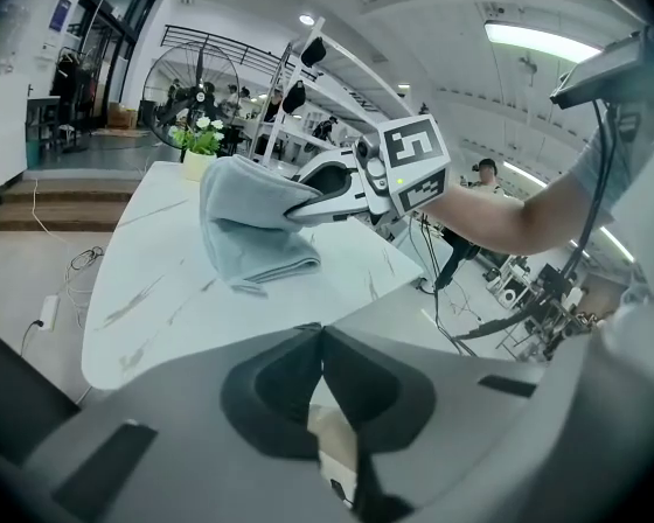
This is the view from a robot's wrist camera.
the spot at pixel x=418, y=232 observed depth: 1.67 m
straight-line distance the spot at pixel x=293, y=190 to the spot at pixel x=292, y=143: 6.18 m
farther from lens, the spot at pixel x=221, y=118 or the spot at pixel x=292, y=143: The spot at pixel x=292, y=143
